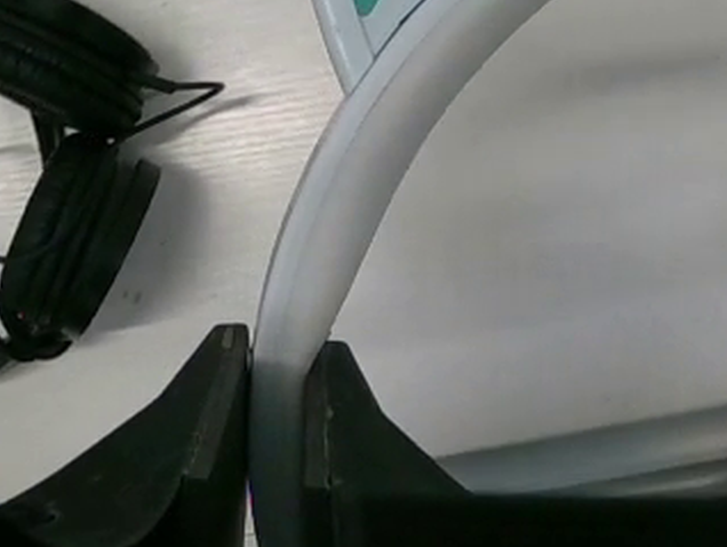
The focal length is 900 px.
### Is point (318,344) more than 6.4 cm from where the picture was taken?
Yes

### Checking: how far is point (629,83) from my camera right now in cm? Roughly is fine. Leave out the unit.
33

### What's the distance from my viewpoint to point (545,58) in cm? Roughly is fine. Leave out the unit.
33

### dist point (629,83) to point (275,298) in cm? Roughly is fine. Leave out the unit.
24

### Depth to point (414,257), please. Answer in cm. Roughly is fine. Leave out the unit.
34

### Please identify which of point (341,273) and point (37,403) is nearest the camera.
point (341,273)

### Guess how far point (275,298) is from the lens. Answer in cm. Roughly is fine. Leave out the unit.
13

